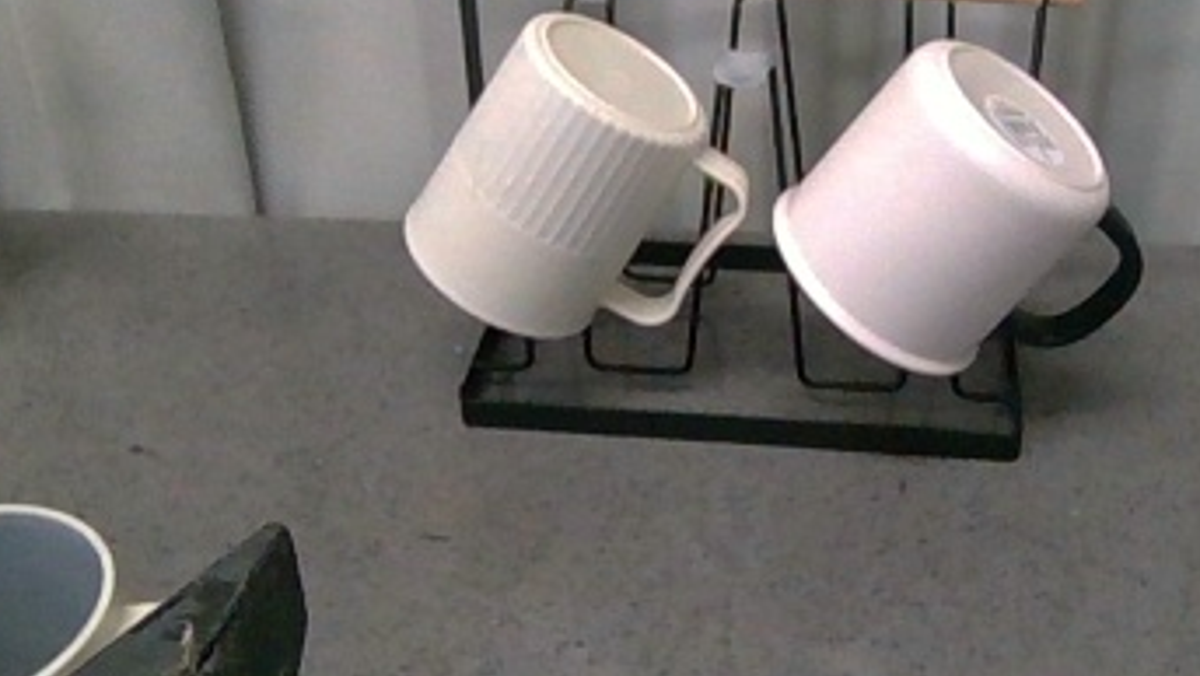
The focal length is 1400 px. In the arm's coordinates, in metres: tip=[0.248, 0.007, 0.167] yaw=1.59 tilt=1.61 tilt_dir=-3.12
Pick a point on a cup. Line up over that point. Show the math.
Cup: pixel (579, 141)
Where the gripper would land: below the image
Gap right in the image ≈ -0.065 m
Gap up in the image ≈ 0.363 m
Image right, in the arm's axes = (cos(yaw), sin(yaw)) = (cos(1.59), sin(1.59)) = (-0.019, 1.000)
Image up, in the arm's axes = (-sin(yaw), cos(yaw)) = (-1.000, -0.019)
Move = gap right * image right + gap up * image up = -0.065 * (-0.019, 1.000) + 0.363 * (-1.000, -0.019) = (-0.362, -0.072) m
Goal = tip + move = (0.248, 0.007) + (-0.362, -0.072) = (-0.114, -0.065) m
Distance to move = sqrt((-0.362)^2 + (-0.072)^2) = 0.369 m
Already lined up (within 0.02 m)? 0.369 >= 0.02, so no
